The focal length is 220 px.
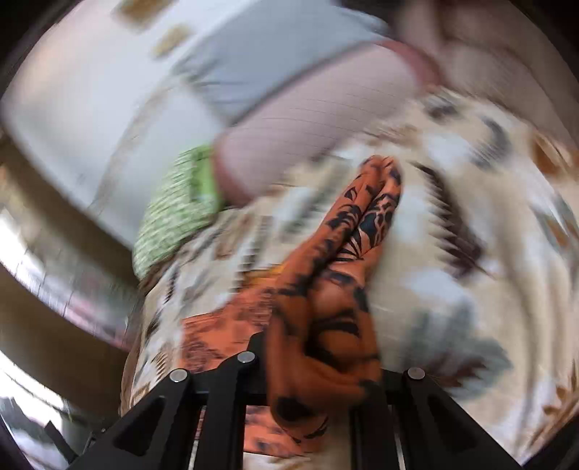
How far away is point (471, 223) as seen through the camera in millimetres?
212

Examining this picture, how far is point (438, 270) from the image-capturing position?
221mm

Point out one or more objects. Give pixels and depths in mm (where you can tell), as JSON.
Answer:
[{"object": "blanket", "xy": [452, 253], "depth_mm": 218}, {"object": "orange cloth", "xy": [340, 275]}]

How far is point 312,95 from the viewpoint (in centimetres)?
51.3

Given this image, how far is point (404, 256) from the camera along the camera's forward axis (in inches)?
10.36

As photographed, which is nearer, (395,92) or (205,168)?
(395,92)

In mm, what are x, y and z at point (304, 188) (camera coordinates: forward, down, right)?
(510, -155, 28)

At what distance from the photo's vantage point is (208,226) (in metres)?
0.684

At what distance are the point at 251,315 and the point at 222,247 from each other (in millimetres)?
307

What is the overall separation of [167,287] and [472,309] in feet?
2.702

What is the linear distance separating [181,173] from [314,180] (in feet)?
1.661

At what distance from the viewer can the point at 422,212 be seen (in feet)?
0.917

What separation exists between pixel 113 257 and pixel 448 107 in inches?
64.12

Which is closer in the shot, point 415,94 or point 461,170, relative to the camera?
point 461,170

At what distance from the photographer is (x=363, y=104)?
484 millimetres

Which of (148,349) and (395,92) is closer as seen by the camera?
(395,92)

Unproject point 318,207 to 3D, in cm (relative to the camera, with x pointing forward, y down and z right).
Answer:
(43.4, -9.2, 5.1)

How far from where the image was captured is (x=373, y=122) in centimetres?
50.3
